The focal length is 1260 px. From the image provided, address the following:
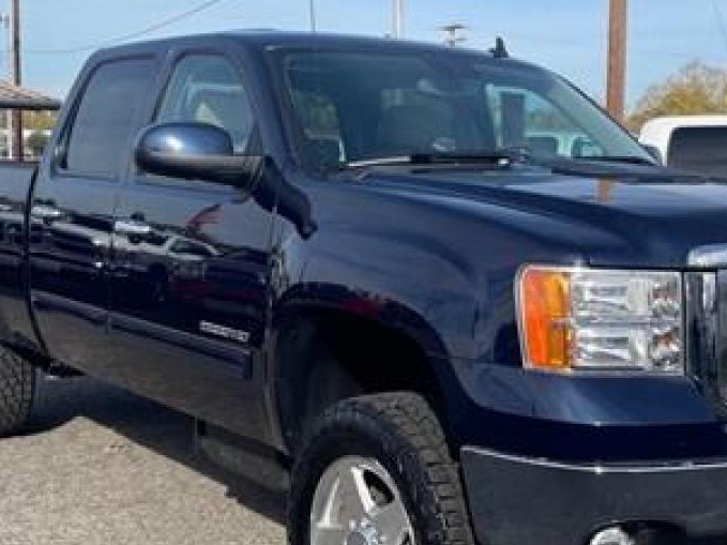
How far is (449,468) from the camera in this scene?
3228mm

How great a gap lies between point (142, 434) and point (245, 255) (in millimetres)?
2906

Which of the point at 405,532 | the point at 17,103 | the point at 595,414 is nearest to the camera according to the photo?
the point at 595,414

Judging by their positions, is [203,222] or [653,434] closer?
[653,434]

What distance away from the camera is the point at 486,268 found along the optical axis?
313 cm

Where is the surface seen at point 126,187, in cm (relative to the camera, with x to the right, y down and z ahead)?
(-89, -32, 494)

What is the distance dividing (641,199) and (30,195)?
3.28m

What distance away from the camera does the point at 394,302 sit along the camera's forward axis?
3.39 metres

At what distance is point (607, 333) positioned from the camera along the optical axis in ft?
9.78

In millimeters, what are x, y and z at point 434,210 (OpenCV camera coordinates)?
(192, -167, 3400)

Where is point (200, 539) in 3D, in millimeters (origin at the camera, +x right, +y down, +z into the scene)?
(-632, 1045, 4986)

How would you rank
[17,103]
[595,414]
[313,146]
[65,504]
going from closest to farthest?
[595,414] → [313,146] → [65,504] → [17,103]

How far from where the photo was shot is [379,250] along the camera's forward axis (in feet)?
11.5

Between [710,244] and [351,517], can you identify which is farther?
[351,517]

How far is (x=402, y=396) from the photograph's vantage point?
3.44 metres

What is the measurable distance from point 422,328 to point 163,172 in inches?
49.6

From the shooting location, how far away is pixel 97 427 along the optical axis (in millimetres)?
6914

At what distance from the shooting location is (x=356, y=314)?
3.54 metres

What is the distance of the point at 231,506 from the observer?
17.7ft

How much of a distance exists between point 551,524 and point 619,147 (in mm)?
2407

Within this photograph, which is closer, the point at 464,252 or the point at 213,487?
the point at 464,252

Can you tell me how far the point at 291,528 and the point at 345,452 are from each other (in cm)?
42

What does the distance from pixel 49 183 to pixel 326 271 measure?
2.34 meters
